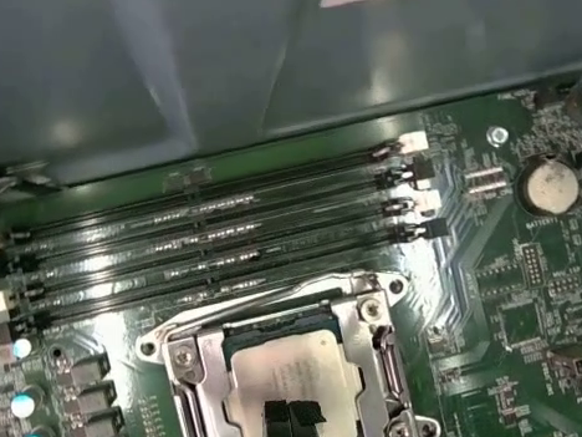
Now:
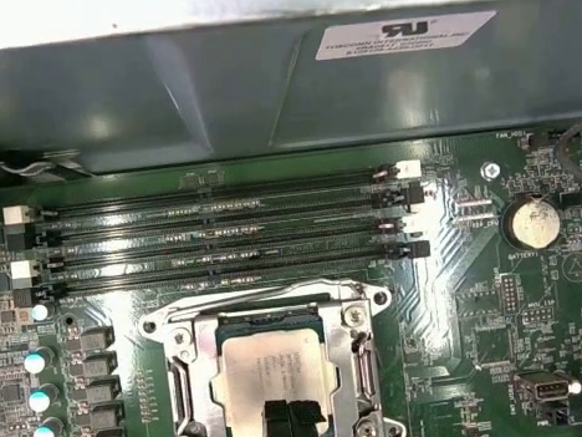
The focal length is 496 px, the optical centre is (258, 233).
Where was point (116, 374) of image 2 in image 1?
[116, 405]
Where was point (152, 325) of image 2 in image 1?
[150, 346]
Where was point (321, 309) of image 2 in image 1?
[334, 306]
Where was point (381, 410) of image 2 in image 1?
[411, 408]
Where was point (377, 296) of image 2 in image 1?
[393, 285]
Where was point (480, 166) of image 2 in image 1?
[486, 131]
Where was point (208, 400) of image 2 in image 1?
[222, 421]
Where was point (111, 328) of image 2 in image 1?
[104, 355]
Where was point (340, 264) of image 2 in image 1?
[349, 255]
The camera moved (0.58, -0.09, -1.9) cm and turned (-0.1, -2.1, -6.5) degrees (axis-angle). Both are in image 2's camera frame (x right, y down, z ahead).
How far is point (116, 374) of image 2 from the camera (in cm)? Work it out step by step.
Same point in image 1: (116, 405)
Lens distortion: small
With the camera's turn undone = (116, 405) rotated by (0.1, 2.1, 6.5) degrees = (117, 386)
Parallax in y = 386 - 374 = 12 px
Pixels from centre = 386 - 233 = 153 px
Depth = (focal length * move down - pixels from centre * move ahead) / parallax = (496 * (-0.09) - 153 * (-1.9)) / 12 = (-44.64 - (-290.7)) / 12 = 246.06 / 12 = 20.5 cm
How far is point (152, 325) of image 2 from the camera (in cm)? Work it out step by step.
Same point in image 1: (150, 346)
Lens distortion: small
With the camera's turn undone = (150, 346) rotated by (0.1, 2.1, 6.5) degrees = (157, 332)
Parallax in y = 332 - 325 = 7 px, too small to triangulate
Estimated depth ≈ 20.0 cm
